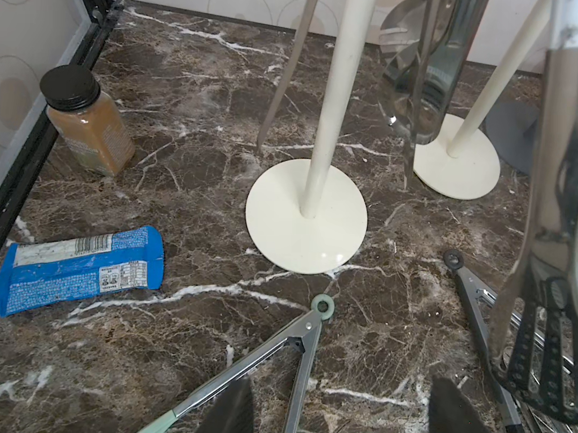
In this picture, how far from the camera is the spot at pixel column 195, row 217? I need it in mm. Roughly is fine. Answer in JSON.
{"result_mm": 408}
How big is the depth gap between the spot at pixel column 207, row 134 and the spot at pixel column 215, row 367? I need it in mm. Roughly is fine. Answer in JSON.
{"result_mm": 118}
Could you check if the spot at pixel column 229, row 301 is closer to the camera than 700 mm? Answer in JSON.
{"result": true}
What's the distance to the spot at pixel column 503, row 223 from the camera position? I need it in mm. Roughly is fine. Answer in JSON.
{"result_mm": 429}
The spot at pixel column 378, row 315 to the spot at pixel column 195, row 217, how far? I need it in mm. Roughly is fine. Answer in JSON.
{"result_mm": 218}
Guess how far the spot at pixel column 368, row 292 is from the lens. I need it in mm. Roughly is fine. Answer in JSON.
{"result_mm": 380}
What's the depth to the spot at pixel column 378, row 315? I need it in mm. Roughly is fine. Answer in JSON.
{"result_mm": 369}
